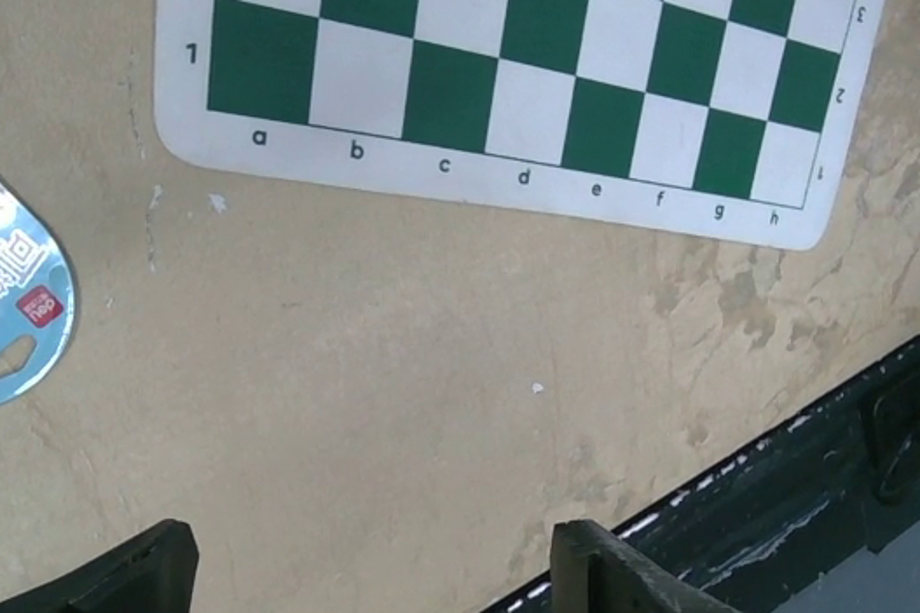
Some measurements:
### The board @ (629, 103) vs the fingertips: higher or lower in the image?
higher

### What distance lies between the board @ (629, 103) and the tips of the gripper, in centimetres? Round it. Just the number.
26

